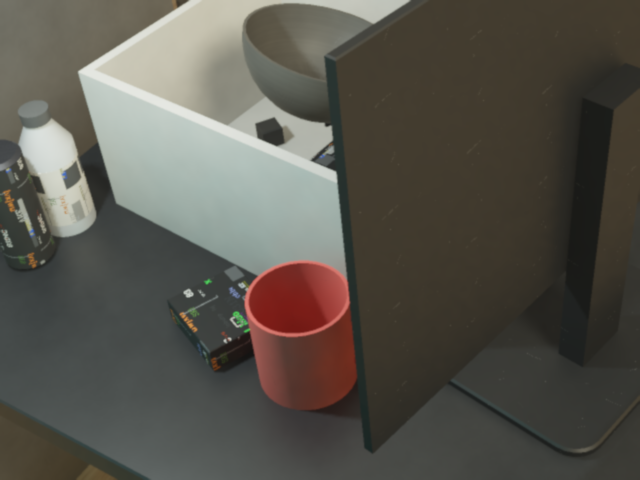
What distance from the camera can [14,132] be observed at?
1.37 metres

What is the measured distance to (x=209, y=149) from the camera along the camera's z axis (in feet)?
3.11

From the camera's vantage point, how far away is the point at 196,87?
115.0 cm

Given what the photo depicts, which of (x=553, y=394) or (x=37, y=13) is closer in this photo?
(x=553, y=394)

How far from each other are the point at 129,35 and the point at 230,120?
368mm

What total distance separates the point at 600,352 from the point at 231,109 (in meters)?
0.53

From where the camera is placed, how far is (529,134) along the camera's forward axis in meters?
0.69

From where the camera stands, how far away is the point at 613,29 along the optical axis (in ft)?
2.35

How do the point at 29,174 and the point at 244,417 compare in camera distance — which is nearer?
the point at 244,417

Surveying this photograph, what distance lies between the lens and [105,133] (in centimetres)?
105.7

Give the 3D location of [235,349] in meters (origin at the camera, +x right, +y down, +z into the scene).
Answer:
(-0.077, 0.100, 0.937)

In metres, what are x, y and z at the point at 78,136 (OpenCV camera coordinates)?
(-0.346, -0.148, 1.477)

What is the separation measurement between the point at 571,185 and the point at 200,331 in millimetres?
362

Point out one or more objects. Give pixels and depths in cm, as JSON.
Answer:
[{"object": "monitor", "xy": [493, 212], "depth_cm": 70.2}, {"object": "can", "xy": [21, 213], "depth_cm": 101.5}]

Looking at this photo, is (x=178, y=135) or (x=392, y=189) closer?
(x=392, y=189)

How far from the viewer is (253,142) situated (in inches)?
35.66

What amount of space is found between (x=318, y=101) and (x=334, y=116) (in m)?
0.43

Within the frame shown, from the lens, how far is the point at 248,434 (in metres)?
0.88
